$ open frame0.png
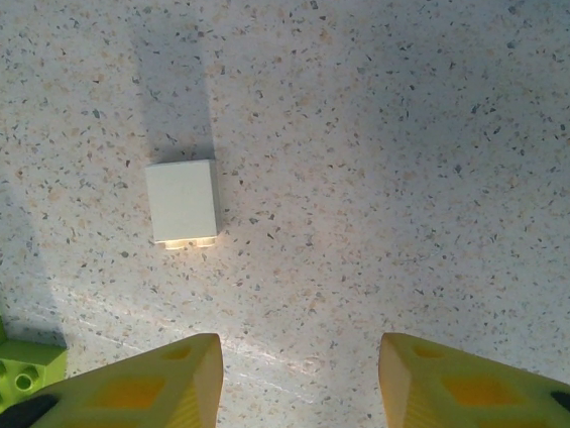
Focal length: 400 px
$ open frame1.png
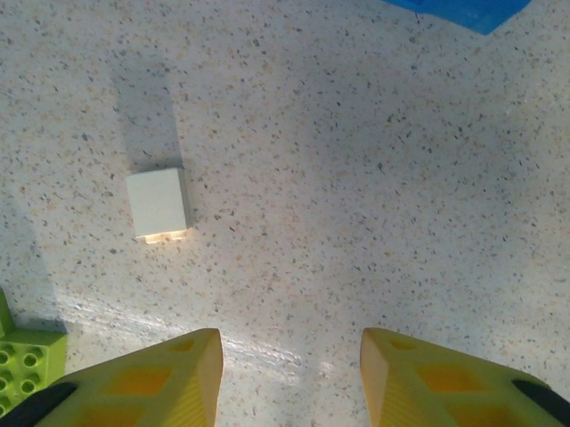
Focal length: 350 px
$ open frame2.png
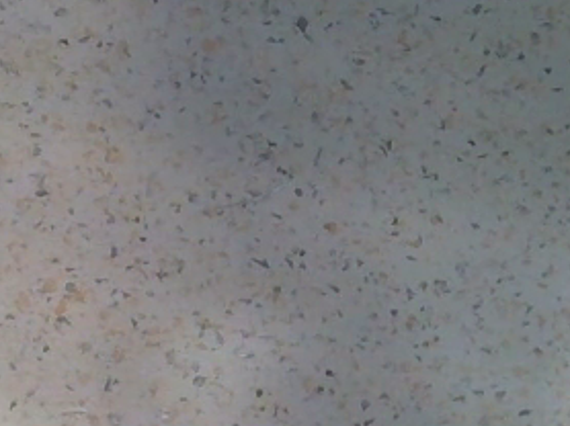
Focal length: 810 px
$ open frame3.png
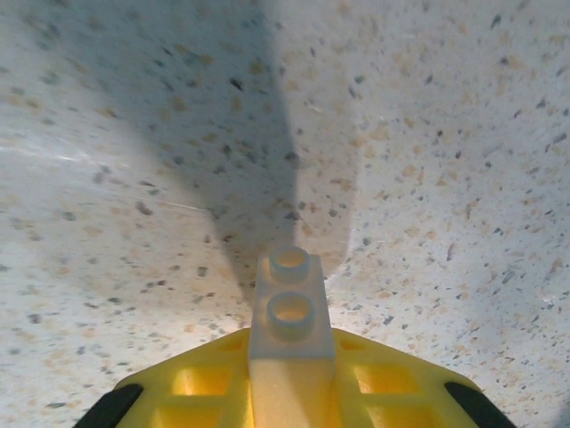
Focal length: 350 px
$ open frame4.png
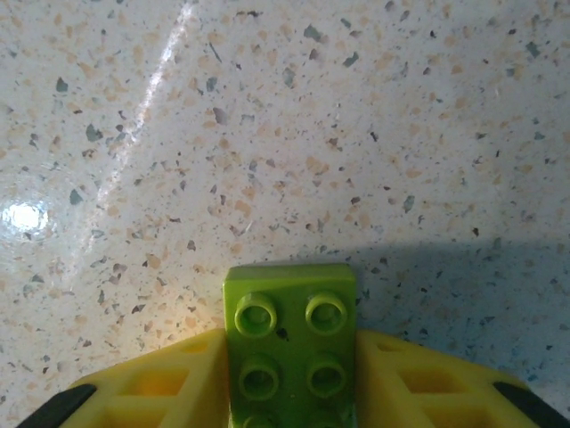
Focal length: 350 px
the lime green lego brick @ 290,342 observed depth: 8.4cm
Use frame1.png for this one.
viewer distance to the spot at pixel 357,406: 23.7cm
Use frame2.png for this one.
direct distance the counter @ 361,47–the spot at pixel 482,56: 3.6cm
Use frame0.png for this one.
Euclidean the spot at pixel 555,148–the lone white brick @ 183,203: 19.4cm
